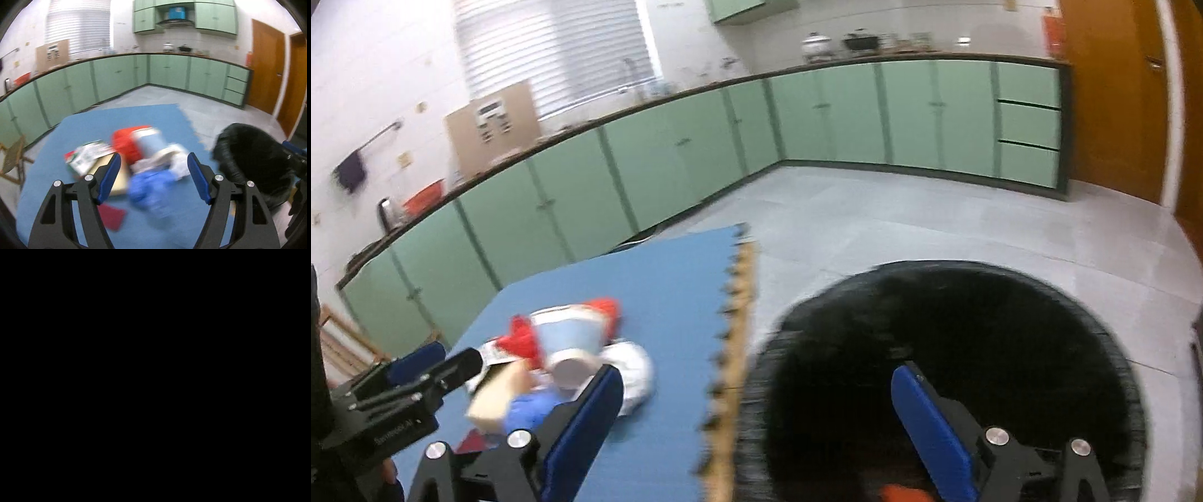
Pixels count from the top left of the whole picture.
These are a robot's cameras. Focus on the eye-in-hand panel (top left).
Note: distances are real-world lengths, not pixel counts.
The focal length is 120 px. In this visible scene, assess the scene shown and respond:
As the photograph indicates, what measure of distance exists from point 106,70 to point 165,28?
6.135ft

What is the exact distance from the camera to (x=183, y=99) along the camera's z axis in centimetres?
195.2

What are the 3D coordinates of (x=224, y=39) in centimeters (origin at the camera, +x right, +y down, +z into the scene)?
(144.6, -179.4, 161.4)

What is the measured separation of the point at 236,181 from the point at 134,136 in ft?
0.788

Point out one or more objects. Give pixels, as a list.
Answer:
- blinded window (78, 25)

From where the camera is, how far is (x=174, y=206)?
17.8 centimetres

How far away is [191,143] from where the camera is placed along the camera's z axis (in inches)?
12.38

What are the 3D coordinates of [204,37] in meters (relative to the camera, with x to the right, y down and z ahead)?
(1.063, -1.904, 1.844)

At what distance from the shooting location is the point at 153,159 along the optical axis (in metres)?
0.207

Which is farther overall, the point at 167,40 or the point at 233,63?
the point at 167,40

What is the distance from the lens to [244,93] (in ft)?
5.095

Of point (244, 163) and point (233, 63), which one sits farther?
point (233, 63)

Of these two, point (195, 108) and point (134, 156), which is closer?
point (134, 156)

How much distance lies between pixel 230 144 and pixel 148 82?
2.562 m

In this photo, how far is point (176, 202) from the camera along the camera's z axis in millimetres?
185

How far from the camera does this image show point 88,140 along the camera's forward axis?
324mm

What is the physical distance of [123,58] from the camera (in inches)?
69.75

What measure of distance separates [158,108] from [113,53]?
2355mm
